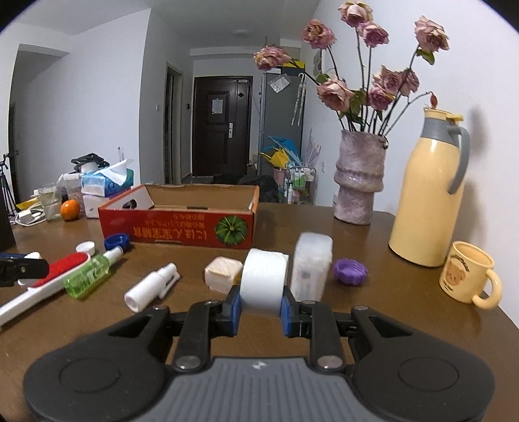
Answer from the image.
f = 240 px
> If x runs from the photo's left edge rightward, is the yellow thermos jug's x minus the purple cap seen at x=350, y=271's x negative?
no
> In a depth visualization where nearer surfaces are drawn brighter, which would appear brighter, the purple cap seen at x=350, y=271 or the white tape roll?
the white tape roll
> If a robot mixed up left and right and fetched what it thought was the right one of the white tape roll and the purple cap seen at x=350, y=271 in this image, which would it bring, the white tape roll or the purple cap seen at x=350, y=271?
the white tape roll
> If I want a cropped picture showing the white spray bottle seen at x=151, y=287 without the yellow thermos jug, should I cut from the left or right side?
right
> Suppose one were moved onto the camera's line of sight to the other, both keeping their distances. Which of the white spray bottle seen at x=151, y=287 or the white tape roll would do the blocking?
the white tape roll
> Suppose someone mistakenly exchanged the positions of the white spray bottle seen at x=151, y=287 and the white tape roll. Would the white tape roll end up on the right or left of the white spray bottle seen at x=151, y=287 from this camera's view?
left
